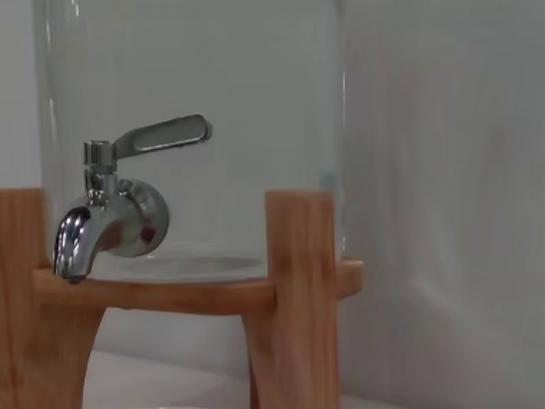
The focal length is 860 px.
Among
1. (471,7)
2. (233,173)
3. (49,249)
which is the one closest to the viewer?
(233,173)

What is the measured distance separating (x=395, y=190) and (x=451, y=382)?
12.2 centimetres

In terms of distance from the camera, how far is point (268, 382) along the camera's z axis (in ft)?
1.278

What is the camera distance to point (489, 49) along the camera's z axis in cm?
49.2

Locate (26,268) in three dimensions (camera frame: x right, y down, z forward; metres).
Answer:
(-0.124, 0.032, 0.440)

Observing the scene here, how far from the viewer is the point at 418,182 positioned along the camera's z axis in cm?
52.6

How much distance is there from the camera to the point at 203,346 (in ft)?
2.147

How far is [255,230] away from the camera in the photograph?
385mm

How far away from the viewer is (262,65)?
38.5 centimetres

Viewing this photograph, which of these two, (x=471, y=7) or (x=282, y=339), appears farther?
(x=471, y=7)

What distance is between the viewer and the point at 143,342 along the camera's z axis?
0.694 metres

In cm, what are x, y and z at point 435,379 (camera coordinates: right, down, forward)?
(10.1, 10.8, 53.0)

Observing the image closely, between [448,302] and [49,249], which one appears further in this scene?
[448,302]

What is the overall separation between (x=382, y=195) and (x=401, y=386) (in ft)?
0.401

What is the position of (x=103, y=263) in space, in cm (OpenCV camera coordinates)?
(-7.5, 2.6, 38.6)

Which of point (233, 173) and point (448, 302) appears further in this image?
point (448, 302)

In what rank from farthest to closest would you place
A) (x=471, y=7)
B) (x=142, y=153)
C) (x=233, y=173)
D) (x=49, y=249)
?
(x=471, y=7), (x=49, y=249), (x=233, y=173), (x=142, y=153)

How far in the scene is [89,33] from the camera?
15.01 inches

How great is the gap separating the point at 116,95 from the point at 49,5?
56 mm

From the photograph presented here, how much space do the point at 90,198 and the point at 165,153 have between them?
40 mm

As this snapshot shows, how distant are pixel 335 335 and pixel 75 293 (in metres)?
0.124

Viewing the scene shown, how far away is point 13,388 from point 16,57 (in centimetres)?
38.2

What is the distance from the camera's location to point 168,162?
0.377 m
